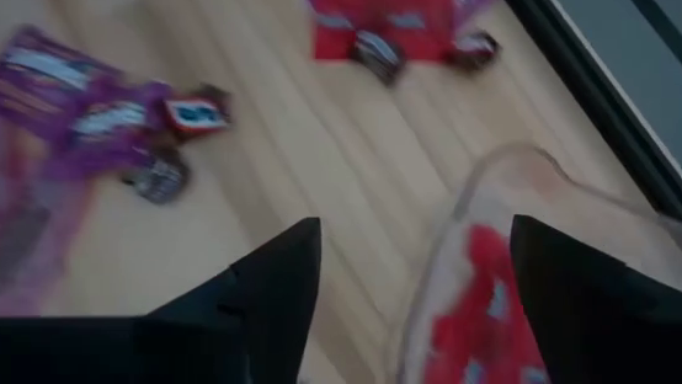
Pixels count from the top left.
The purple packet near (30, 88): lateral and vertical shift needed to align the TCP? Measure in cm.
25.0 cm left; 0.8 cm up
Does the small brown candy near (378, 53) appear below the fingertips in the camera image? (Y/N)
N
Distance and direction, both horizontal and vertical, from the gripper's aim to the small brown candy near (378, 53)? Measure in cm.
0.4 cm left; 2.9 cm up
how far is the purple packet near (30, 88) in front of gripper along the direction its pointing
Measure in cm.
18.4 cm
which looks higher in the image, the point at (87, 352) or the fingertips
the fingertips
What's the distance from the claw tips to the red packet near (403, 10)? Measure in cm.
24.8 cm
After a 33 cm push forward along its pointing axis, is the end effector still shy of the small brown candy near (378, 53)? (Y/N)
N
